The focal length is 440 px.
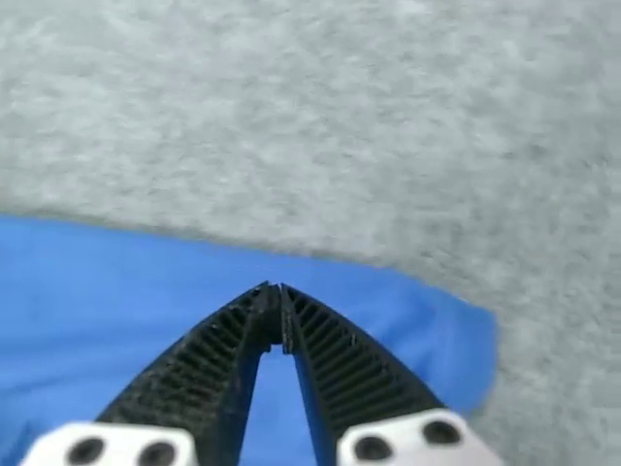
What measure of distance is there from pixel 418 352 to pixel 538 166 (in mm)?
101

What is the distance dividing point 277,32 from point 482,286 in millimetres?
151

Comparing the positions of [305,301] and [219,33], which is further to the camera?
[219,33]

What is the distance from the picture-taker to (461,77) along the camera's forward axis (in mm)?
201

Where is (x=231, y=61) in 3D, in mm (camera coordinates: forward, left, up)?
(206, 34, 77)

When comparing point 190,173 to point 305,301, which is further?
point 190,173

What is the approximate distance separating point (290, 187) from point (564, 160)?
0.410 ft

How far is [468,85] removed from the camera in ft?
0.66

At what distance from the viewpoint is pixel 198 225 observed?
0.21 meters

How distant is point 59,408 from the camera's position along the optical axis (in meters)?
0.22

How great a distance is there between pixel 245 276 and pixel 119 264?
0.202 feet

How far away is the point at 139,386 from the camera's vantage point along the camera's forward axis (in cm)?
8.9

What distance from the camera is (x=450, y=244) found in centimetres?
20.5

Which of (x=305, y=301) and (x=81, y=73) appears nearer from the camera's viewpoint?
(x=305, y=301)

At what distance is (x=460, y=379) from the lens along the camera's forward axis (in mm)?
200

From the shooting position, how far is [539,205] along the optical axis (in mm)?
202

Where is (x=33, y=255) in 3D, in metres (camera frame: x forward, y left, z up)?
(0.215, 0.132, -0.014)

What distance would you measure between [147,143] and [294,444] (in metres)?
0.16

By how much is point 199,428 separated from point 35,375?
0.18 meters

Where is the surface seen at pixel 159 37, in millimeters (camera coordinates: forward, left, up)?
(207, 68, 88)

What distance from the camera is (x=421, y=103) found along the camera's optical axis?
203mm
